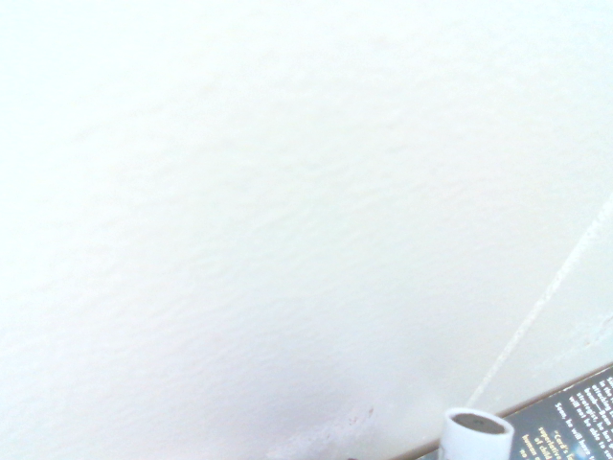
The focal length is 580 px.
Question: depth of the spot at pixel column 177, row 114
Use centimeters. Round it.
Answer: About 7 cm

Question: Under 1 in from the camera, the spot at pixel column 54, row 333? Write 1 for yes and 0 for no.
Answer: 0

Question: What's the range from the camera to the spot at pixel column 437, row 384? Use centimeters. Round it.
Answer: About 19 cm

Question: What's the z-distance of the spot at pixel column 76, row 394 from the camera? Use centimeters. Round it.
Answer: About 10 cm

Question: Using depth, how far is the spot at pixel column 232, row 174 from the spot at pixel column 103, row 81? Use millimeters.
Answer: About 22 mm

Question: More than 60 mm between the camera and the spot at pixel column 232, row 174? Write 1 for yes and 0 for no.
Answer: 1

